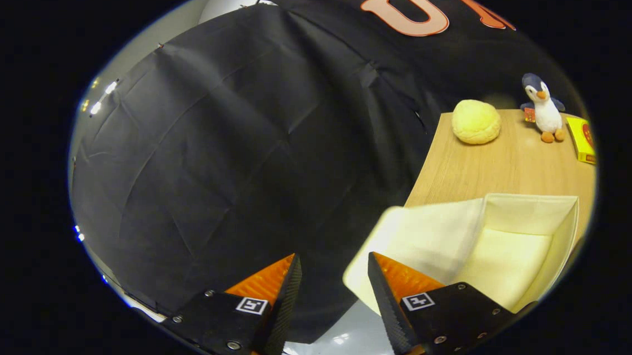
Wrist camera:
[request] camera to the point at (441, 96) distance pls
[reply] about 708 millimeters
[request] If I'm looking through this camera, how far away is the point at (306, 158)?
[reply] about 729 millimeters
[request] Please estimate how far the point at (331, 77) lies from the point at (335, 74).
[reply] about 32 millimeters
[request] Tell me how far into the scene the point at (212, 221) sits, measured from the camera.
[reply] about 579 millimeters
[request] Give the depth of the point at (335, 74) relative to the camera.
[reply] about 760 millimeters
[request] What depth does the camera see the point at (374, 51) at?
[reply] about 680 millimeters
